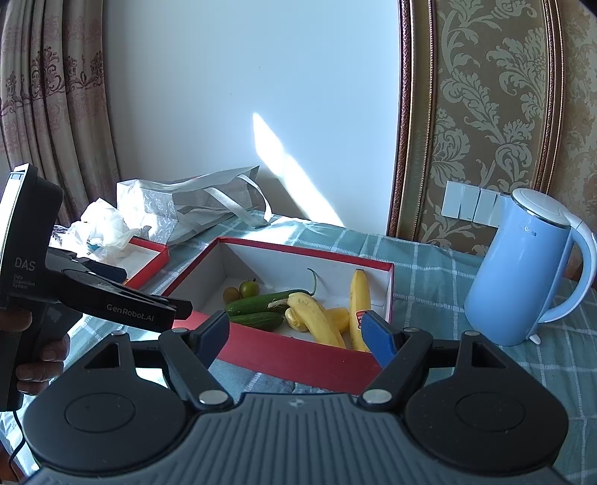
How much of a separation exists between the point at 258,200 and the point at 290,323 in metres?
0.511

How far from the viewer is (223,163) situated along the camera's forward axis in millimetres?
916

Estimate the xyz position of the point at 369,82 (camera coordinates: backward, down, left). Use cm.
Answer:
(-59.9, -42.1, -18.6)

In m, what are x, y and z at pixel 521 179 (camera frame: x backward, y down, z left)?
(-0.489, -0.165, -0.536)

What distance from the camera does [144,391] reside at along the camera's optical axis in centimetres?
5.1

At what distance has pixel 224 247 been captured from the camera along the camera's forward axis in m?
0.496

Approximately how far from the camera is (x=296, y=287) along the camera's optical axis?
0.492 meters

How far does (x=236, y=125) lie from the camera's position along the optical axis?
822mm

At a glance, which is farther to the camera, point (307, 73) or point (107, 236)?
point (307, 73)

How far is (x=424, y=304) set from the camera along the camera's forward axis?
0.450m

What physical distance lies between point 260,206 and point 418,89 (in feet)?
1.812

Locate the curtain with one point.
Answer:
[56,112]

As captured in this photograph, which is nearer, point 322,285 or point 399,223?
point 322,285

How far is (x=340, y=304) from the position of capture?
0.462m

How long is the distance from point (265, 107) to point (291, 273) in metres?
0.546

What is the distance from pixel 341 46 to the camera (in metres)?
0.574

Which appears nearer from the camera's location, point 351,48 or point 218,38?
point 351,48

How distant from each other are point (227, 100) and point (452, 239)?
30.78 inches
